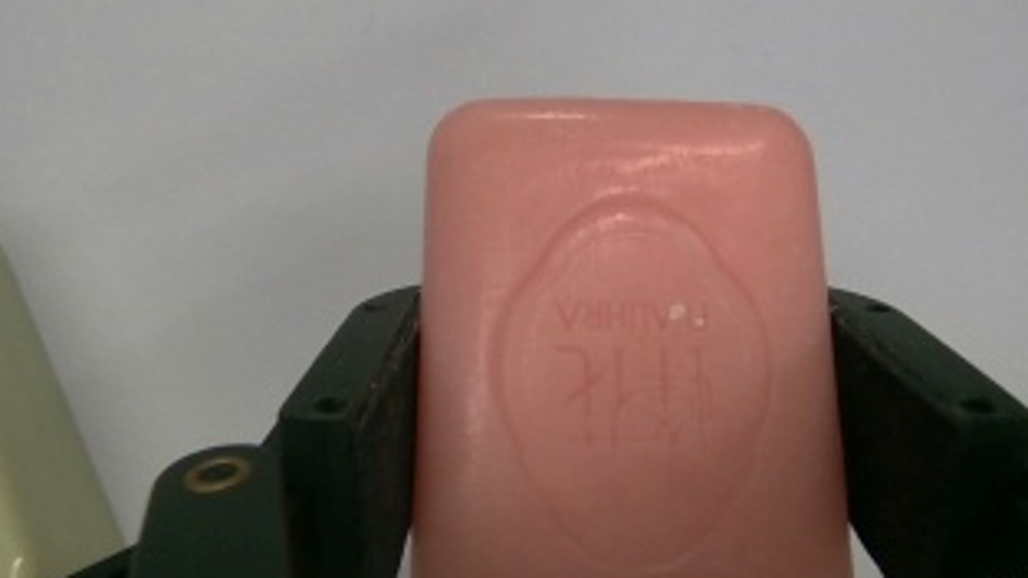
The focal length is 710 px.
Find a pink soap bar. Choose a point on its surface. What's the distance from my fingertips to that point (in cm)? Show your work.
Where the fingertips would meet: pixel (606, 340), depth ~ 11.2 cm
Pink soap bar: pixel (632, 563), depth ~ 7.6 cm
Forward = object depth - fingertip depth = 7.6 - 11.2 = -3.6 cm
Right of the fingertips ~ -0.1 cm
Down from the fingertips ~ 2.2 cm
Total distance = sqrt(forward**2 + right**2 + down**2) = sqrt((-3.6)**2 + (-0.1)**2 + 2.2**2) = 4.2 cm
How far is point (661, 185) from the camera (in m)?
0.084
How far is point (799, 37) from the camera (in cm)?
21.8
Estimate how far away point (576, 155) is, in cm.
8.5
